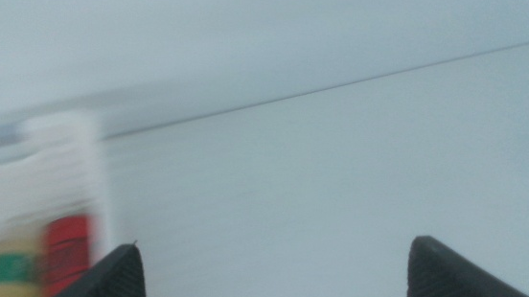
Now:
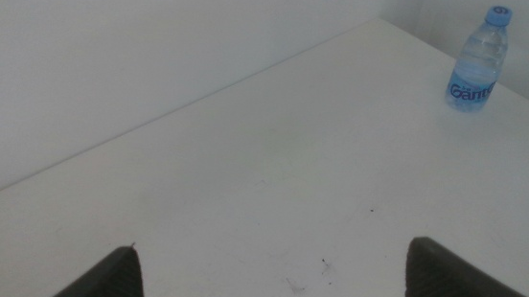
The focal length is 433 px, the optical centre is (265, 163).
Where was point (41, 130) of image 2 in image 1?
[245, 69]
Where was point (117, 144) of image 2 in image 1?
[312, 103]
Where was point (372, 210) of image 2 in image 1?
out of view
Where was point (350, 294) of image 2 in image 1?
out of view
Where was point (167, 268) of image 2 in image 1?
[361, 285]
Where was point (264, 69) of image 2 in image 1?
[499, 52]
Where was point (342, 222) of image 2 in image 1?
out of view
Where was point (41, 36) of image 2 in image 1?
out of view
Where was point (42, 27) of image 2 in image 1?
out of view
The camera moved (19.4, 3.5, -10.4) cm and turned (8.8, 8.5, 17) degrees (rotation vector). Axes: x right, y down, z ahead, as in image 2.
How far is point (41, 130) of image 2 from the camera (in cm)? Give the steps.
Match in image 1: (245, 69)
Lens distortion: small
Corrected for the turn = (245, 69) rotated by (-8.8, -8.5, -17) degrees = (164, 154)
Parallax in x = 164 − 41 = 123 px
Pixels from centre = 164 − 265 = -101 px
Depth = (focal length × move right − pixels from centre × move ahead) ÷ parallax = (433 × 19.4 − (-101) × (-10.4)) ÷ 123 = (8400.2 − 1050.4) ÷ 123 = 7349.8 ÷ 123 = 59.8 cm
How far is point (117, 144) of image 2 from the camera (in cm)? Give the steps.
Match in image 1: (312, 103)
Lens distortion: small
Corrected for the turn = (312, 103) rotated by (-8.8, -8.5, -17) degrees = (239, 168)
Parallax in x = 239 − 117 = 122 px
Pixels from centre = 239 − 265 = -26 px
Depth = (focal length × move right − pixels from centre × move ahead) ÷ parallax = (433 × 19.4 − (-26) × (-10.4)) ÷ 122 = (8400.2 − 270.4) ÷ 122 = 8129.8 ÷ 122 = 66.6 cm
